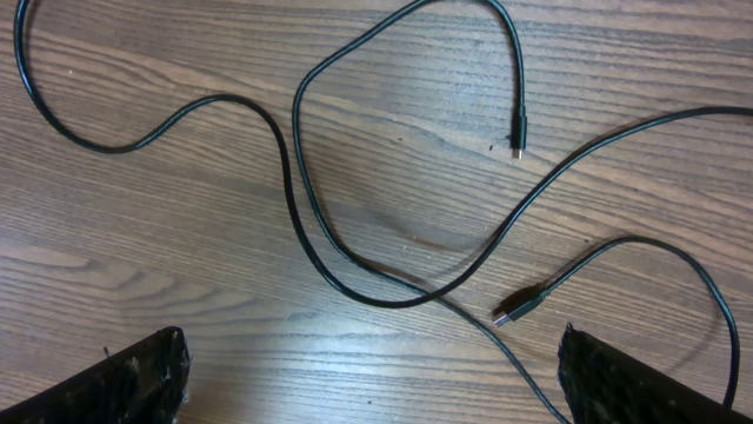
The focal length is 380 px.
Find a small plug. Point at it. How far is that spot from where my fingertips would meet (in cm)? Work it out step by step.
Where the fingertips would meet: at (374, 348), depth ≈ 9.5 cm
Small plug: at (521, 302), depth ≈ 29.2 cm
Ahead = object depth − fingertip depth = 29.2 − 9.5 = 19.7 cm
Right of the fingertips ≈ 11.1 cm
Down from the fingertips ≈ 3.5 cm
Total distance = √(ahead² + right² + down²) = √(19.7² + 11.1² + 3.5²) = 22.9 cm
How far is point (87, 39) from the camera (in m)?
0.265
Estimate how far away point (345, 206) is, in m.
0.286
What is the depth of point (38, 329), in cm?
31.7
